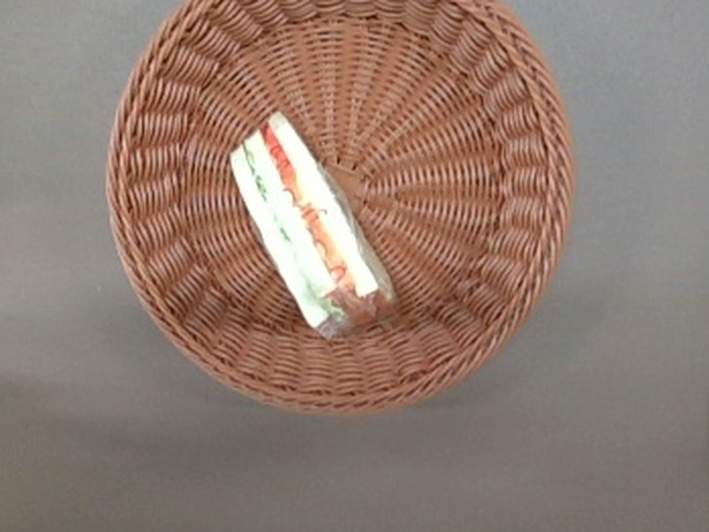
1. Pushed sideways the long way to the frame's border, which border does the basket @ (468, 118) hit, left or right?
Left.
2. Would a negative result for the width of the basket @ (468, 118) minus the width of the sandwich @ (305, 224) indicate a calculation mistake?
Yes.
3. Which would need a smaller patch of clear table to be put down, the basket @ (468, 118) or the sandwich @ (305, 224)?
The sandwich.
